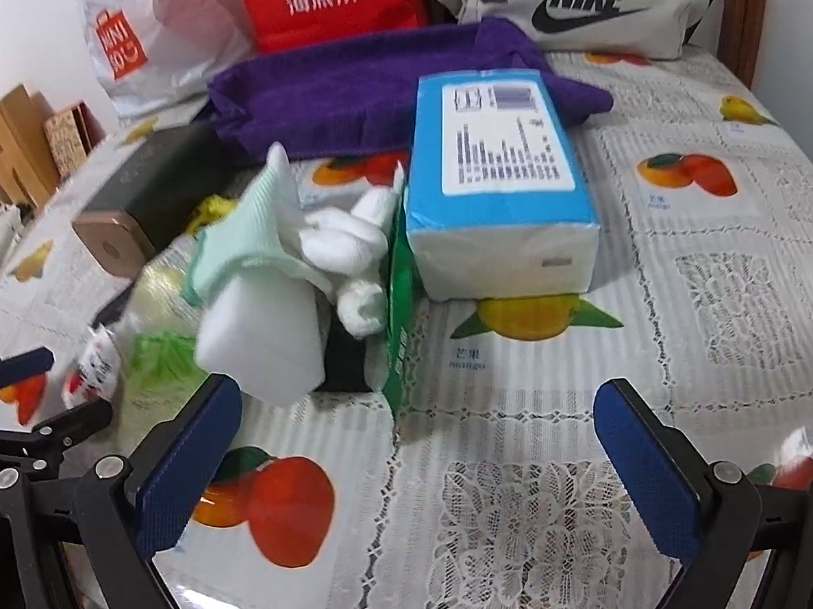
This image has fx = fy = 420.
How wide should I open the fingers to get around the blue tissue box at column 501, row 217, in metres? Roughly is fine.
Something like 0.09 m.

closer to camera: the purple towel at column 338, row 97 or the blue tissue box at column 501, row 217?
It's the blue tissue box.

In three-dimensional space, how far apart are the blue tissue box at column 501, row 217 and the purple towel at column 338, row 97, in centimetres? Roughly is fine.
About 30 cm.

